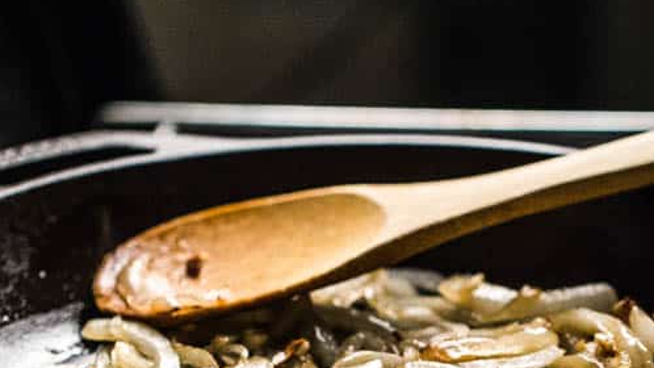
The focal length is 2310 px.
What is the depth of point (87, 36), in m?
1.029
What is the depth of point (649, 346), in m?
0.747
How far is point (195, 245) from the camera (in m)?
0.802
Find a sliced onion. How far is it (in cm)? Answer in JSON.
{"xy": [138, 339], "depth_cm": 77.4}
